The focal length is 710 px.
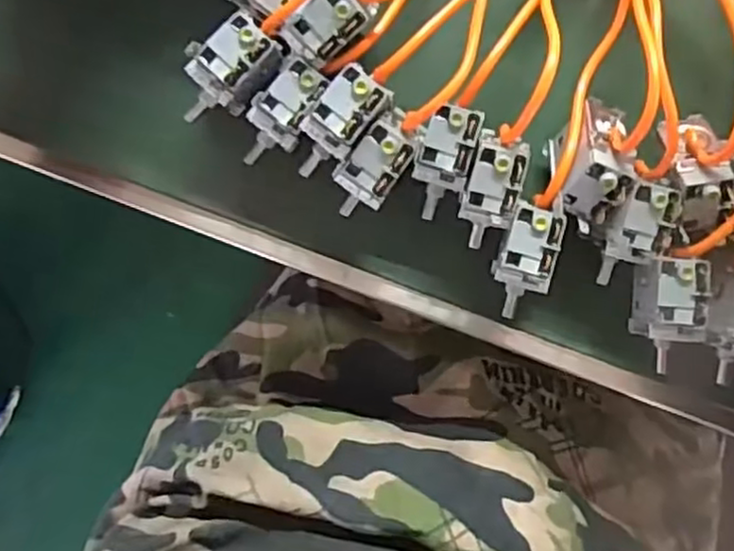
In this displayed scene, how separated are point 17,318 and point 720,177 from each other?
3.765 ft

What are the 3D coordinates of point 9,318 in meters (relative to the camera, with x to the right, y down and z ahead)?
(-0.568, 0.066, 1.193)

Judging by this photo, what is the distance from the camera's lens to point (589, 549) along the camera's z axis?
0.409 m

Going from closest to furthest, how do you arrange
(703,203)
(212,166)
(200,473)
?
(703,203), (212,166), (200,473)

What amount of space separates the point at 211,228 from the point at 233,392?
5.65 inches

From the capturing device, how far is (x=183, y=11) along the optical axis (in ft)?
1.202

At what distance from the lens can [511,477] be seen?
15.69 inches

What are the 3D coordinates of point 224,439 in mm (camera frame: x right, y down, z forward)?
(-83, 96, 437)

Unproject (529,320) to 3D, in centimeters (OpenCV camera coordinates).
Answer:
(8.3, 2.3, 35.9)

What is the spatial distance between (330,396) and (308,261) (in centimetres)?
11.1

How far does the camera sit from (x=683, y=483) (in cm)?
44.4

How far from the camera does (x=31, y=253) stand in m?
1.183

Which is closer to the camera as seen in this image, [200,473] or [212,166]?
[212,166]

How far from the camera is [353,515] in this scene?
394 millimetres

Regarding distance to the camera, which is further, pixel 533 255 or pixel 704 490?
pixel 704 490

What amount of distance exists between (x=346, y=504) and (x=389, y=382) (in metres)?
0.078

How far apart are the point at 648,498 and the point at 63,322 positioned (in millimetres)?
1021

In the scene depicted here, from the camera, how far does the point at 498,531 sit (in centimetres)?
38.2

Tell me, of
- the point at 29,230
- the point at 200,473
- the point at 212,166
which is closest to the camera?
the point at 212,166

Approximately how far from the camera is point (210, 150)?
37.6 centimetres

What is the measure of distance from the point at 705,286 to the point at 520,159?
100 mm

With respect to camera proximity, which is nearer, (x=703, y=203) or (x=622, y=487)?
(x=703, y=203)

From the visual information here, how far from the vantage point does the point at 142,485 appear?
0.453 meters
